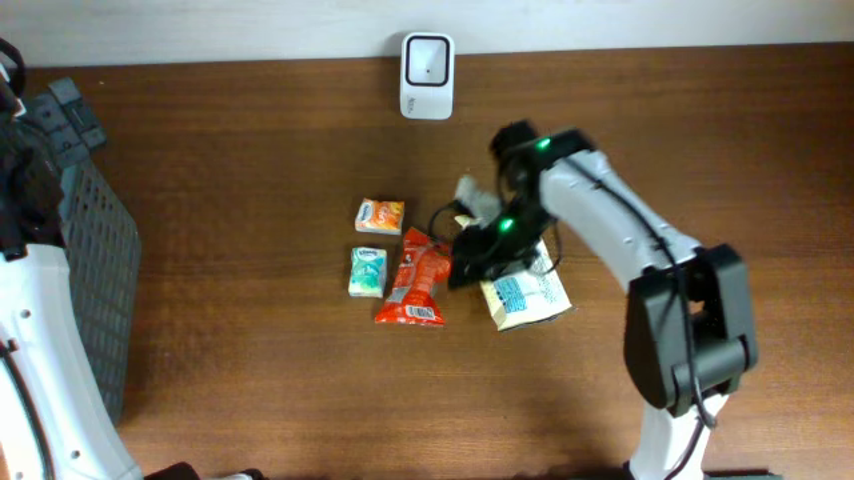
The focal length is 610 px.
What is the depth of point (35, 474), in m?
0.371
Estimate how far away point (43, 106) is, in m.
0.532
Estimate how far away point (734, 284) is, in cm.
48.8
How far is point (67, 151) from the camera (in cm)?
55.3
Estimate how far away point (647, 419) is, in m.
0.609
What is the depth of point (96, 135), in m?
0.579
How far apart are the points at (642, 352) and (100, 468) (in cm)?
41.1
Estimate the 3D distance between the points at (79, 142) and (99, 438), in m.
0.291
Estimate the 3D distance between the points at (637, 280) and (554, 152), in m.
0.198
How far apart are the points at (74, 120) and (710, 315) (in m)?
0.599
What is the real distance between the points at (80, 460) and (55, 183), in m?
0.192
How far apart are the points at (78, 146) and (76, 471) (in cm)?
31.0
